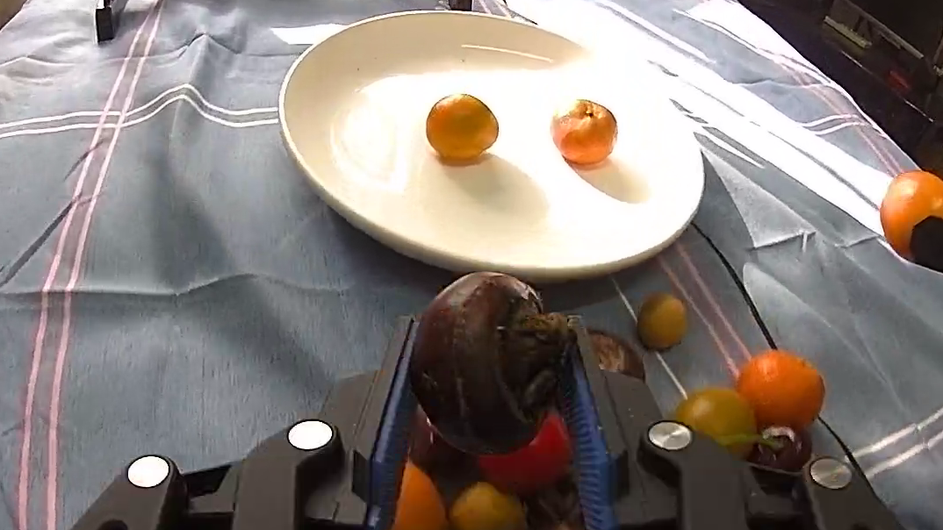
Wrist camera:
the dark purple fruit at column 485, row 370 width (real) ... 0.030 metres
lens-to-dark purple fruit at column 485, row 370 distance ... 0.097 metres
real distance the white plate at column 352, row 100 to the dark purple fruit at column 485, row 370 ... 0.271 metres
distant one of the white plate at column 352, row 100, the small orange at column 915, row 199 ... the white plate
